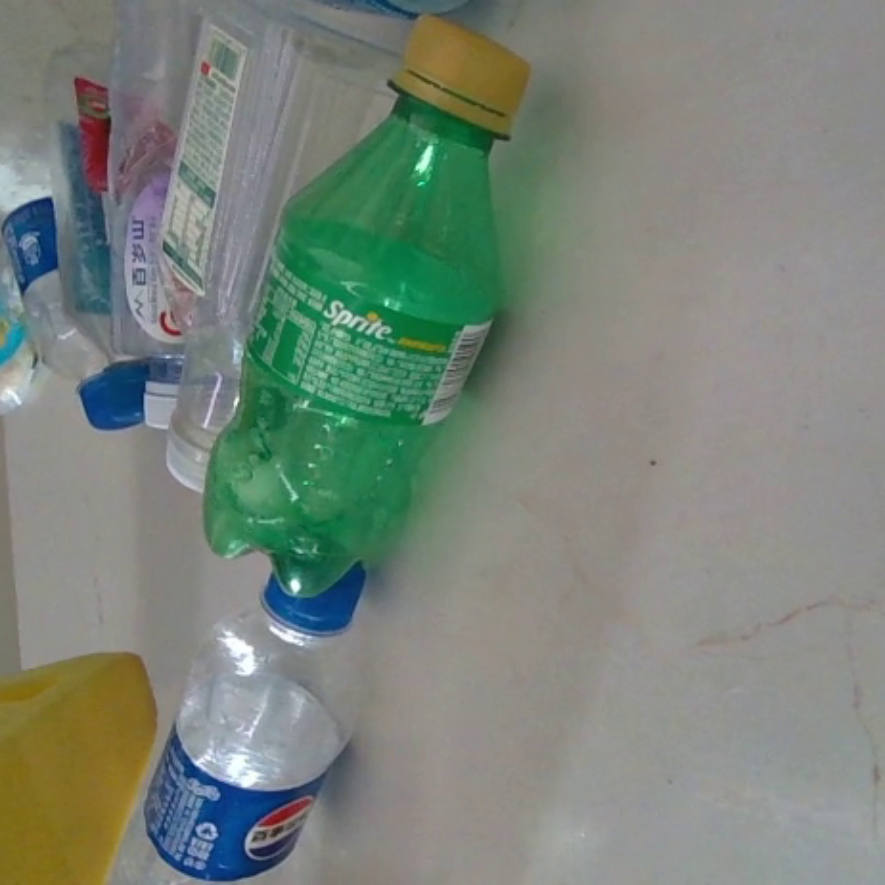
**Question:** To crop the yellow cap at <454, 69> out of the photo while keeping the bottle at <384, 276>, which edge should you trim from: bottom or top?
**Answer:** Top.

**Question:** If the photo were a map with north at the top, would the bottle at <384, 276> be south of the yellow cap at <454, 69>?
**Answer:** Yes.

